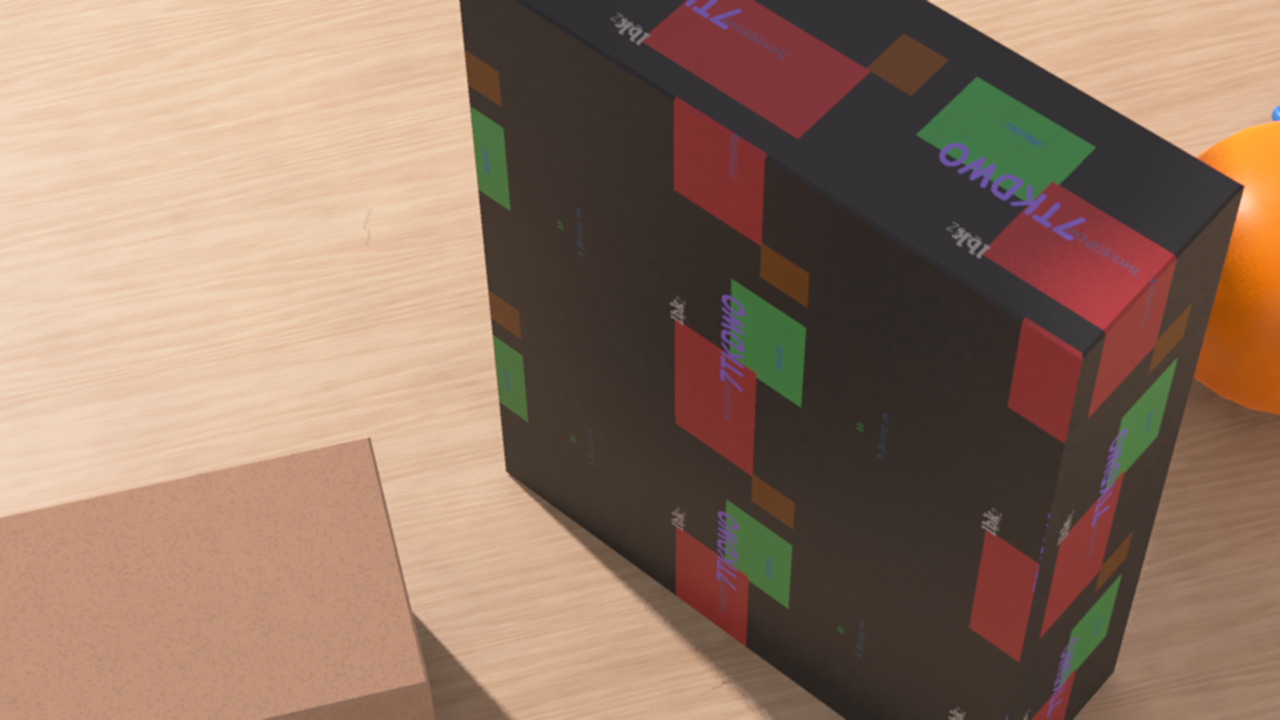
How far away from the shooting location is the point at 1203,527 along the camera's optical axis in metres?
0.73

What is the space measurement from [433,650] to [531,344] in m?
0.09

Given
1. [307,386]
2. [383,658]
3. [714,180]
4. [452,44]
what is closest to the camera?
[714,180]

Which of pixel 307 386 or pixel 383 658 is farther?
pixel 307 386

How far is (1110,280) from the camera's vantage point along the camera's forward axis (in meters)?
0.52

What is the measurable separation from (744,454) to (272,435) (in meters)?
0.17

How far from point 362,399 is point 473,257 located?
0.06m

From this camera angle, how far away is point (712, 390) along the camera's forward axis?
0.63 m

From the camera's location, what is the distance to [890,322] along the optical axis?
1.813 ft

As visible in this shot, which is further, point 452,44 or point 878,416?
point 452,44

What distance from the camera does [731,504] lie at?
0.66 meters

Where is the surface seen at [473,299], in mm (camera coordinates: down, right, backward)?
(-18, -50, -781)

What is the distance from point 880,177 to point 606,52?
6.7cm

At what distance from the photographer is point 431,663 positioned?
70.8 centimetres

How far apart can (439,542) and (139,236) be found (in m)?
0.15

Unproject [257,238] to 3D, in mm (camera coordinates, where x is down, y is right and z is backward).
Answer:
(-37, -116, -796)

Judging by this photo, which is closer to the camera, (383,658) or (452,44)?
(383,658)

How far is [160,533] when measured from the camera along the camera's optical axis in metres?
0.64

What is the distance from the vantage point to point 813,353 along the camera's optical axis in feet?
1.91

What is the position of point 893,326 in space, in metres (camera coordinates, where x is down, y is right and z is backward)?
(-0.007, 0.053, -0.553)

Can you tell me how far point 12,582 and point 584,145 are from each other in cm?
17.7

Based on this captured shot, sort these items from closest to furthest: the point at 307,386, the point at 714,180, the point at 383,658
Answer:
the point at 714,180, the point at 383,658, the point at 307,386

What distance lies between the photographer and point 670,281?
606mm
